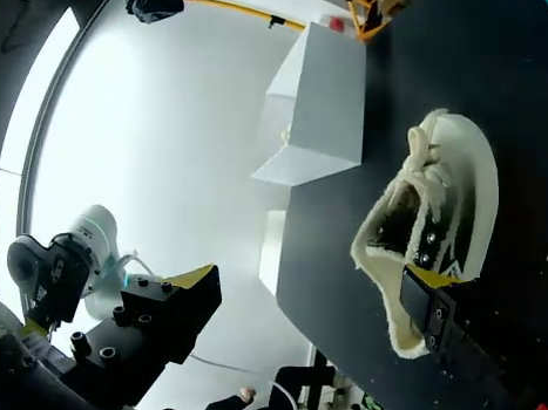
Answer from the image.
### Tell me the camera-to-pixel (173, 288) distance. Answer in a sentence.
Measured from the camera, pixel (173, 288) is 3.2 inches away.

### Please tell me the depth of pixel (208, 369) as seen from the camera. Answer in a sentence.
From the lens, pixel (208, 369) is about 60.6 inches away.

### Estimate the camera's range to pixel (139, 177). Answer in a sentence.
Measured from the camera, pixel (139, 177) is 57.2 inches away.

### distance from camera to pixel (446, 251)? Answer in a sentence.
Seen from the camera, pixel (446, 251) lies at a depth of 6.5 inches.

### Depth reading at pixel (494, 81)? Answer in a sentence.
Pixel (494, 81) has a depth from the camera of 6.3 inches.

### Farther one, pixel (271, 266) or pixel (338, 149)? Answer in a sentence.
Seen from the camera, of pixel (271, 266) and pixel (338, 149) the further one is pixel (271, 266).

